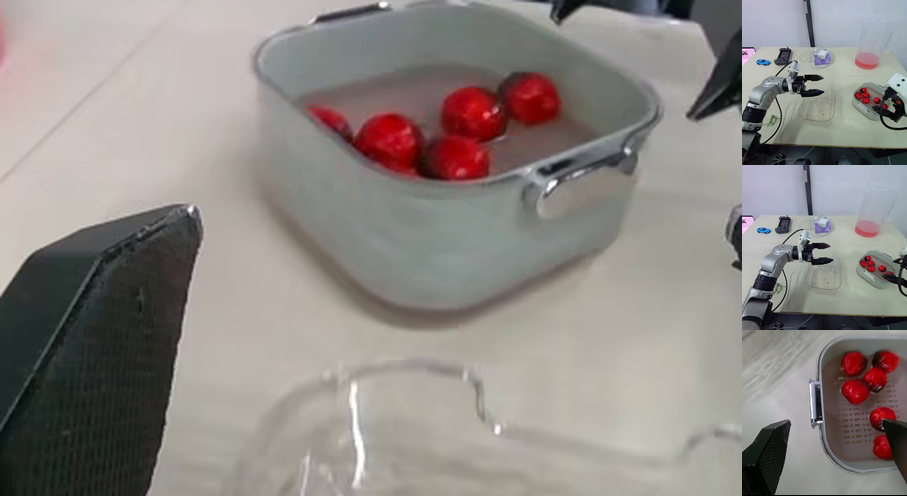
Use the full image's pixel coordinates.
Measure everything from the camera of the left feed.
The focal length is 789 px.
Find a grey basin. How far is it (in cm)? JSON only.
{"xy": [415, 256], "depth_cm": 30.2}
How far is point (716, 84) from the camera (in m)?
0.303
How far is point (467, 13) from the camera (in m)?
0.430
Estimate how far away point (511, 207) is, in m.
0.305
